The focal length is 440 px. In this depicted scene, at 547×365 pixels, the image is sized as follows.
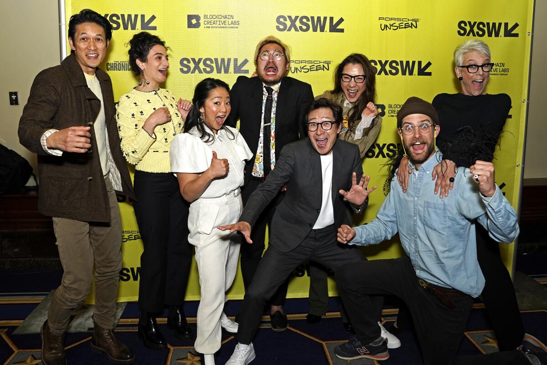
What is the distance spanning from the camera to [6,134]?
453cm

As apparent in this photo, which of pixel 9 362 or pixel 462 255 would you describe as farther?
pixel 9 362

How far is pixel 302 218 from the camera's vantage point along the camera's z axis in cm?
264

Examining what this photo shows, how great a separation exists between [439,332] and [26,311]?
2916mm

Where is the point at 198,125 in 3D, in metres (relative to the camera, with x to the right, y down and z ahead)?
(-0.42, -0.32, 2.50)

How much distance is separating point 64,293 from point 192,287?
125cm

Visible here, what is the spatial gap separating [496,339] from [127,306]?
268cm

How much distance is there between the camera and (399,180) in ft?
8.18

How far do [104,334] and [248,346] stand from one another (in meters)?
0.92

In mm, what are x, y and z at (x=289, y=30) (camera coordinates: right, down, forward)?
(120, -1157, 3377)

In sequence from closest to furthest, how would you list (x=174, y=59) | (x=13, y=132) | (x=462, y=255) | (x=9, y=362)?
(x=462, y=255) < (x=9, y=362) < (x=174, y=59) < (x=13, y=132)

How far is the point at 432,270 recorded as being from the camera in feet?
7.47

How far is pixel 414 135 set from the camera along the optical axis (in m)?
2.30

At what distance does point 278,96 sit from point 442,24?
5.11 feet

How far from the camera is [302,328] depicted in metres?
3.12

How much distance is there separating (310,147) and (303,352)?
131cm

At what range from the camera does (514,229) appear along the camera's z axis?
1960 mm

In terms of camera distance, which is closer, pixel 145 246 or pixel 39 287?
pixel 145 246

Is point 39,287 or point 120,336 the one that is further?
point 39,287

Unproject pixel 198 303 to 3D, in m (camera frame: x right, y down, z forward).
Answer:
(-0.61, 0.98, 3.57)

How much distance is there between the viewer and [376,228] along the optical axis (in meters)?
2.57

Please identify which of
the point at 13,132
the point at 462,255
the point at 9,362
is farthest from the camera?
the point at 13,132

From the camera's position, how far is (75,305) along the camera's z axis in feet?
8.38
